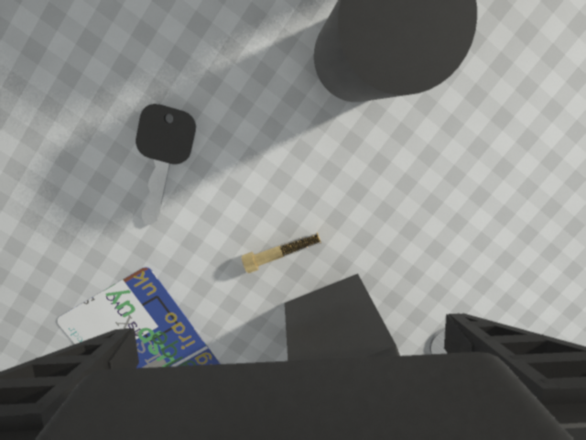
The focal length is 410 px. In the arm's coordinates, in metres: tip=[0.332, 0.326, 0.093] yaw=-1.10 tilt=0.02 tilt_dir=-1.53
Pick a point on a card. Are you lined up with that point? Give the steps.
Card: at (148, 318)
Where the gripper would land: (284, 256)
Gap right in the picture ≈ -0.067 m
Gap up in the picture ≈ -0.029 m
Picture right, in the arm's axes = (cos(yaw), sin(yaw)) = (cos(-1.10), sin(-1.10)) = (0.454, -0.891)
Picture up, in the arm's axes = (-sin(yaw), cos(yaw)) = (0.891, 0.454)
Move = gap right × picture right + gap up × picture up = -0.067 × (0.454, -0.891) + (-0.029) × (0.891, 0.454) = (-0.056, 0.047) m
Goal = tip + move = (0.332, 0.326) + (-0.056, 0.047) = (0.276, 0.373) m
Distance to move = √((-0.056)² + 0.047²) = 0.073 m
Lined up (within 0.02 m)? 0.073 ≥ 0.02, so no
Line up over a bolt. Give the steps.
Bolt: at (276, 253)
Where the gripper would land: (284, 256)
Gap right in the picture ≈ -0.004 m
Gap up in the picture ≈ 0.004 m
Picture right, in the arm's axes = (cos(yaw), sin(yaw)) = (cos(-1.10), sin(-1.10)) = (0.454, -0.891)
Picture up, in the arm's axes = (-sin(yaw), cos(yaw)) = (0.891, 0.454)
Move = gap right × picture right + gap up × picture up = -0.004 × (0.454, -0.891) + 0.004 × (0.891, 0.454) = (0.002, 0.005) m
Goal = tip + move = (0.332, 0.326) + (0.002, 0.005) = (0.334, 0.331) m
Distance to move = √(0.002² + 0.005²) = 0.005 m
Lined up already (within 0.02 m)? 0.005 < 0.02, so yes
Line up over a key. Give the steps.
Key: at (163, 149)
Where the gripper would land: (284, 256)
Gap right in the picture ≈ -0.051 m
Gap up in the picture ≈ 0.053 m
Picture right, in the arm's axes = (cos(yaw), sin(yaw)) = (cos(-1.10), sin(-1.10)) = (0.454, -0.891)
Picture up, in the arm's axes = (-sin(yaw), cos(yaw)) = (0.891, 0.454)
Move = gap right × picture right + gap up × picture up = -0.051 × (0.454, -0.891) + 0.053 × (0.891, 0.454) = (0.024, 0.070) m
Goal = tip + move = (0.332, 0.326) + (0.024, 0.070) = (0.356, 0.396) m
Distance to move = √(0.024² + 0.070²) = 0.074 m
Lined up already (within 0.02 m)? 0.074 ≥ 0.02, so no
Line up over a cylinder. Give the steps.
Cylinder: at (392, 46)
Where the gripper would land: (284, 256)
Gap right in the picture ≈ 0.031 m
Gap up in the picture ≈ 0.083 m
Picture right, in the arm's axes = (cos(yaw), sin(yaw)) = (cos(-1.10), sin(-1.10)) = (0.454, -0.891)
Picture up, in the arm's axes = (-sin(yaw), cos(yaw)) = (0.891, 0.454)
Move = gap right × picture right + gap up × picture up = 0.031 × (0.454, -0.891) + 0.083 × (0.891, 0.454) = (0.088, 0.010) m
Goal = tip + move = (0.332, 0.326) + (0.088, 0.010) = (0.420, 0.336) m
Distance to move = √(0.088² + 0.010²) = 0.089 m
Lined up already (within 0.02 m)? 0.089 ≥ 0.02, so no
